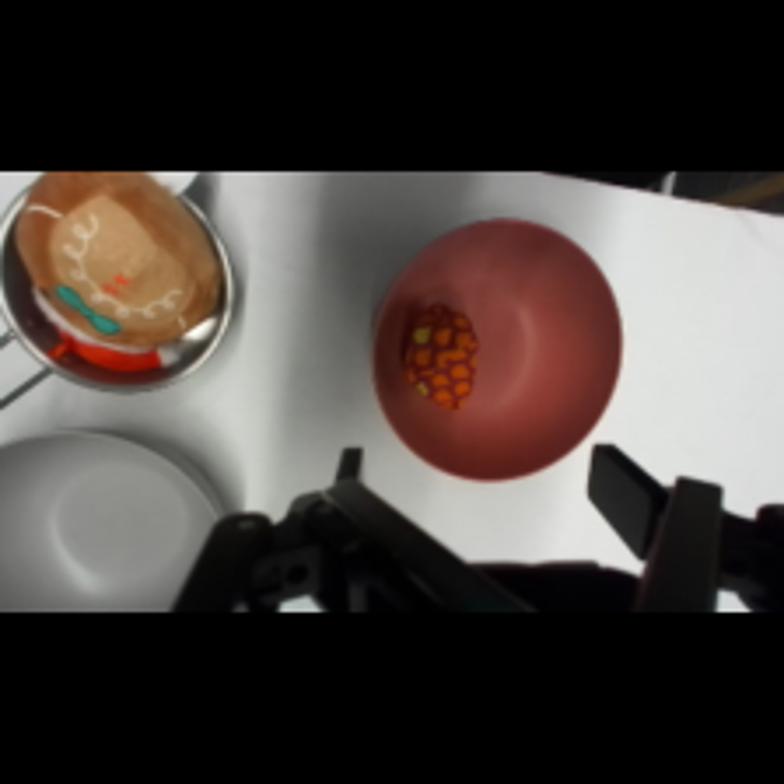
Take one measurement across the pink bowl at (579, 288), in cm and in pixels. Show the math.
True span ≈ 17.4 cm
Opposite edges: (498, 222), (498, 477)
Span in pixels = 477 - 222 = 255 px
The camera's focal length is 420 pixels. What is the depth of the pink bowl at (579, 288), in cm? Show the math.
Distance = focal length · true span / span in pixels = 420 · 17.4 / 255 = 28.7 cm
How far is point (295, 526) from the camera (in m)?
0.11
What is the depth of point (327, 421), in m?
0.33
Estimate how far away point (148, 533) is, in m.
0.32
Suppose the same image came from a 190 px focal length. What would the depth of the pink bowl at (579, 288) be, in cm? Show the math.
Distance = focal length · true span / span in pixels = 190 · 17.4 / 255 = 13.0 cm
